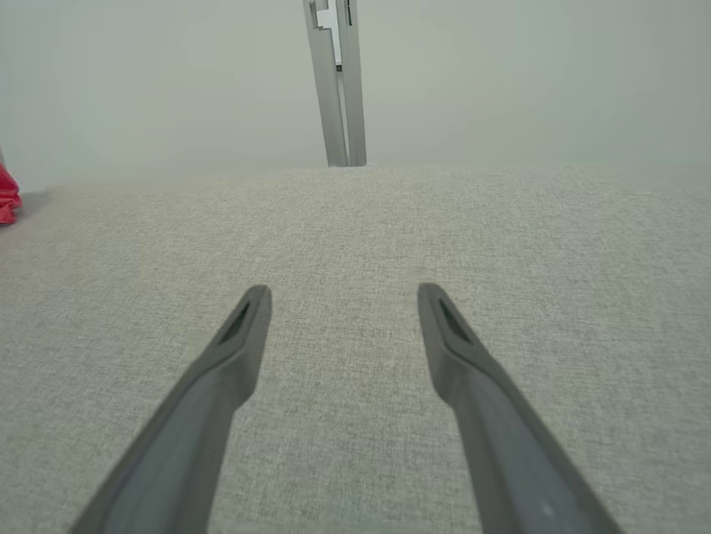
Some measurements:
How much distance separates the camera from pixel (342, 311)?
20.7 cm

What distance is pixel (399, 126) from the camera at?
64.7 cm

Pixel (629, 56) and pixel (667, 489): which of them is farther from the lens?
pixel (629, 56)

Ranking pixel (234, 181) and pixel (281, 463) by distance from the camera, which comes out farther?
pixel (234, 181)

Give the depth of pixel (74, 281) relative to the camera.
25.2 cm

